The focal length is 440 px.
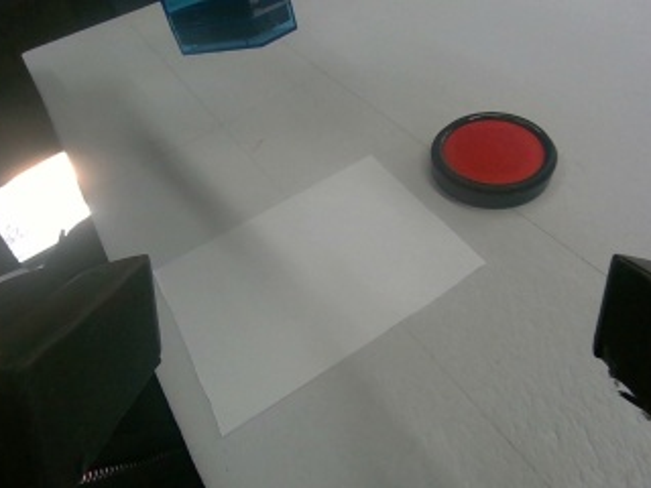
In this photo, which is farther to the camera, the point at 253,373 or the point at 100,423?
the point at 253,373

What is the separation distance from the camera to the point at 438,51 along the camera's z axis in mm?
341

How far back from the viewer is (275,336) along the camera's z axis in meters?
0.215

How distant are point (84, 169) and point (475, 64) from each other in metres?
0.294

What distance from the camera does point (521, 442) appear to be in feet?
0.559

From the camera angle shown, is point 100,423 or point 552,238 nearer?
point 100,423

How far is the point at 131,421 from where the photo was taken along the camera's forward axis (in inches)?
7.68

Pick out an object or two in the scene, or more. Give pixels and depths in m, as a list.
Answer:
- blue stamp [230,23]: 0.164 m

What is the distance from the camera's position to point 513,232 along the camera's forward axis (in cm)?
22.9

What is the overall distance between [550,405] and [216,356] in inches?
5.85

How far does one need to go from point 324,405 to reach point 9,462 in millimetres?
152

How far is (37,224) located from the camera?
3.546 feet

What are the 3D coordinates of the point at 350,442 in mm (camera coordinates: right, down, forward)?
(11, 81, 181)

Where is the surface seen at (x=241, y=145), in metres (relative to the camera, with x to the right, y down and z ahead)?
(-0.058, -0.068, 0.307)

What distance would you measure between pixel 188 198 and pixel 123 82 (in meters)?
0.168

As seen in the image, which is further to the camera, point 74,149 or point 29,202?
point 29,202

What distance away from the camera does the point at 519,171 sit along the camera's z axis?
0.239m

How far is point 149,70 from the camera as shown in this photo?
38.5 cm
